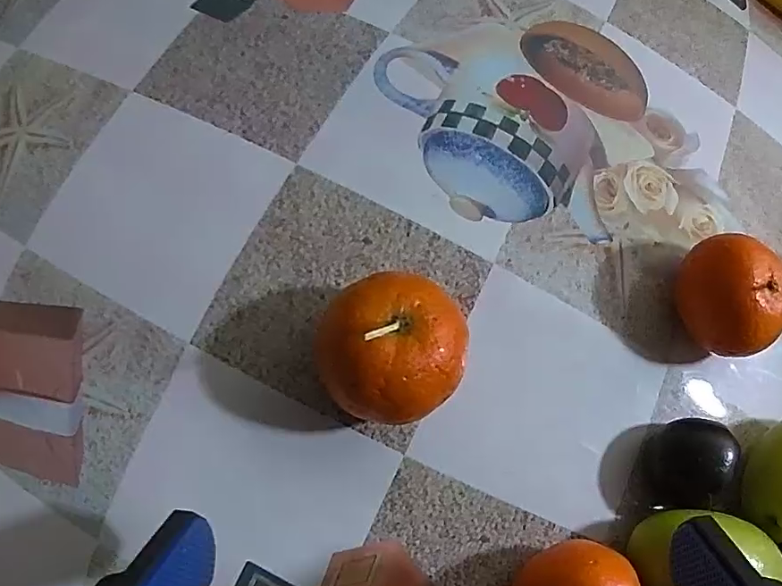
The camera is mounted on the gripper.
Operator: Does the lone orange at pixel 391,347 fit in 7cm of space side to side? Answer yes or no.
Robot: yes
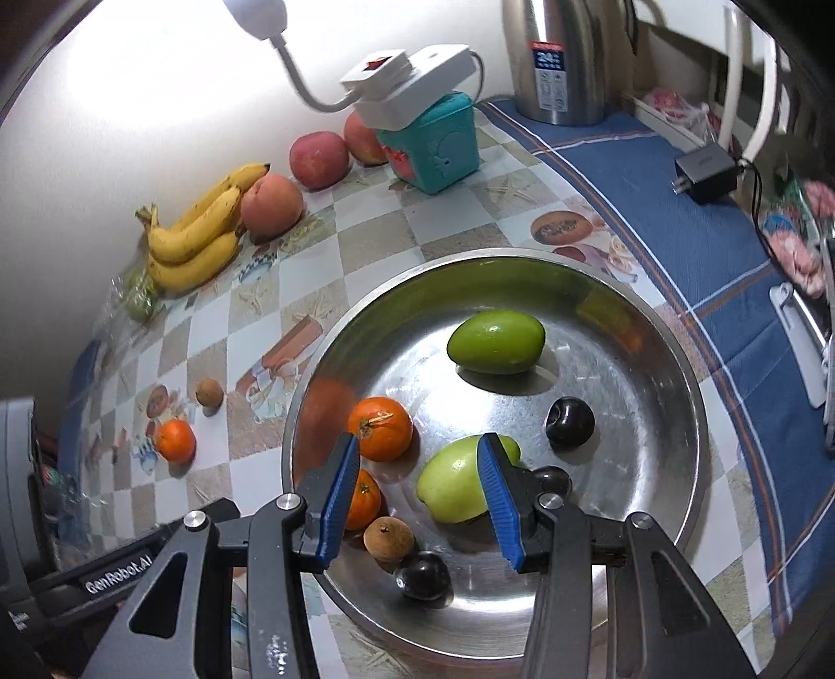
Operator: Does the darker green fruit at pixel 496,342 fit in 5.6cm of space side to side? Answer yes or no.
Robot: yes
